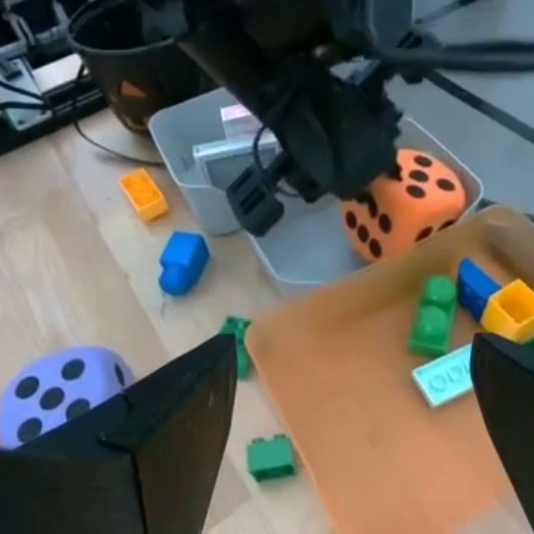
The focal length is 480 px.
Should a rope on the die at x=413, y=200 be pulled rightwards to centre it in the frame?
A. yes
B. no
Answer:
B
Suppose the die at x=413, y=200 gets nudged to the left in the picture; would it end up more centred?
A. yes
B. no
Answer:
A
